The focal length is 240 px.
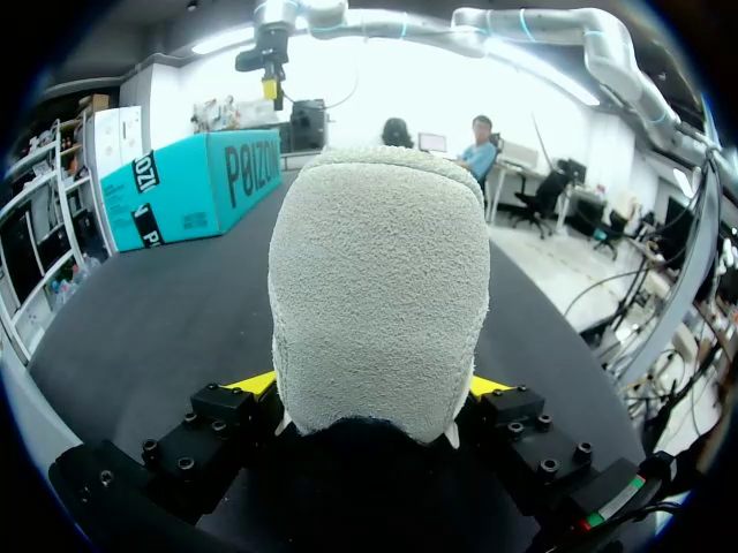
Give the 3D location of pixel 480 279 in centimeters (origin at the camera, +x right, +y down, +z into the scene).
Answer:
(2.9, -0.1, 5.9)

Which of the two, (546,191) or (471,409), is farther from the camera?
(546,191)

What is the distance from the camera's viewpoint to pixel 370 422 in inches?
2.45

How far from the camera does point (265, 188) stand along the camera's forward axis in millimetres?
483

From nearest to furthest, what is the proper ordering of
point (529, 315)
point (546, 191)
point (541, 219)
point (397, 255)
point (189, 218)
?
1. point (397, 255)
2. point (529, 315)
3. point (189, 218)
4. point (546, 191)
5. point (541, 219)

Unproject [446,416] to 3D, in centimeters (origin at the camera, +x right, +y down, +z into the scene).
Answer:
(2.4, 4.2, 6.6)

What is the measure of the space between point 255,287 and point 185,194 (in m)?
0.21

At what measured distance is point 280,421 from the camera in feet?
0.28

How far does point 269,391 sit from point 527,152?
13.543 ft

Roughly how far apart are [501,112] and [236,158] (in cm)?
370.3

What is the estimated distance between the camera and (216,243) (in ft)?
0.95

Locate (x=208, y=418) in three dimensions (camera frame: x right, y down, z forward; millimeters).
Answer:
(-53, 44, 57)

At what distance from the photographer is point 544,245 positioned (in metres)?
2.31

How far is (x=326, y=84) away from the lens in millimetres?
2211

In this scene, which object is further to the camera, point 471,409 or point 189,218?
point 189,218

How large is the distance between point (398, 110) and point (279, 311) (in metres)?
3.26

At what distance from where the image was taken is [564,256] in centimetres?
212.9

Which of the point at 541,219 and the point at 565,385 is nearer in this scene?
the point at 565,385

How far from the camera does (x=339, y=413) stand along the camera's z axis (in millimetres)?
64

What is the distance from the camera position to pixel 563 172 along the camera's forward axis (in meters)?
1.88

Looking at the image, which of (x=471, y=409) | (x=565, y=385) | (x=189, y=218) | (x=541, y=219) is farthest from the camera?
(x=541, y=219)

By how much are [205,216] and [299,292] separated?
1.078 feet
